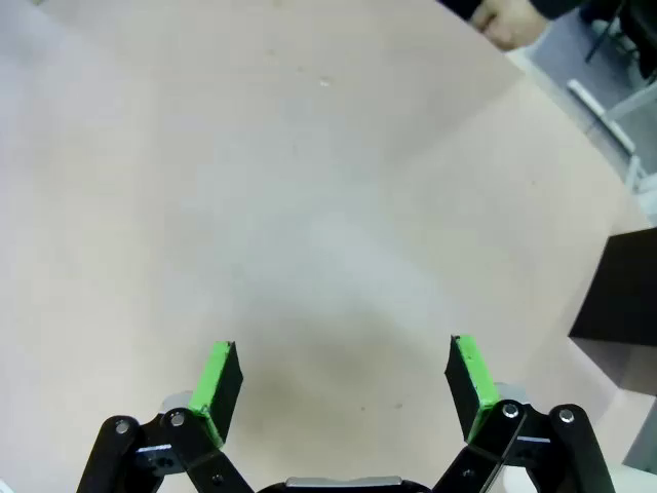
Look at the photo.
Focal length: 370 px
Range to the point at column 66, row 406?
8.5in
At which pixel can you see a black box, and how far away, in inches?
column 620, row 298, 9.4in
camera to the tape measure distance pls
tape measure not found
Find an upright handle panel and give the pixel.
not found
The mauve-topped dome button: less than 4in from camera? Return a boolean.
not found
